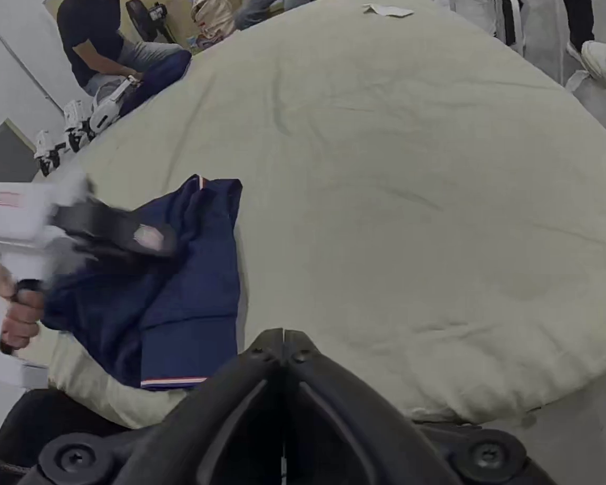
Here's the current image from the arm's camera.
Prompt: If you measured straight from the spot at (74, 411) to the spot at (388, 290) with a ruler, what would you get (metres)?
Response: 0.38 m

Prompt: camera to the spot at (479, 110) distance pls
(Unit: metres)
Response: 0.28 m

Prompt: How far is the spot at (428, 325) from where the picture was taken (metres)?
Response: 0.20 m

